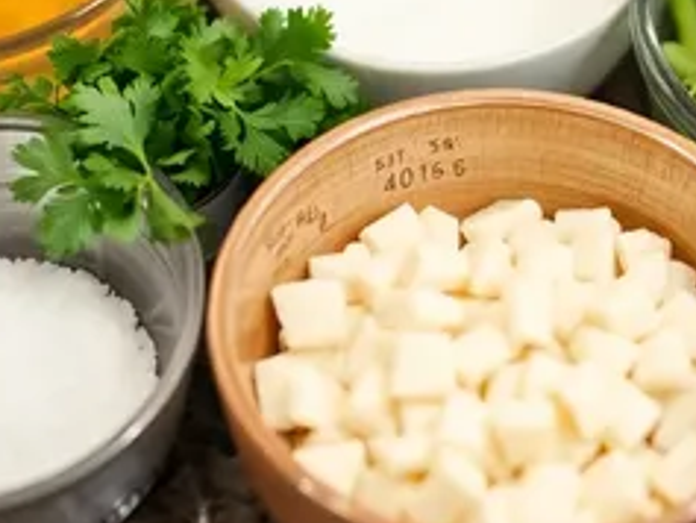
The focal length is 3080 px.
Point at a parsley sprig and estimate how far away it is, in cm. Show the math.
Position in the image: (168, 116)
Endpoints: (13, 183), (333, 42)
Apparent span = √((333 - 13)² + (183 - 42)²) = 350 px
Actual span ≈ 8.1 cm
Depth = focal length · actual span / apparent span = 3080 · 8.1 / 350 = 71.3 cm
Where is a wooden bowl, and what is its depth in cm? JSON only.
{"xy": [471, 180], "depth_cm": 72.4}
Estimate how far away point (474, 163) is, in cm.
72.2
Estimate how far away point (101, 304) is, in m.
0.714
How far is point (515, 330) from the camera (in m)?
0.688
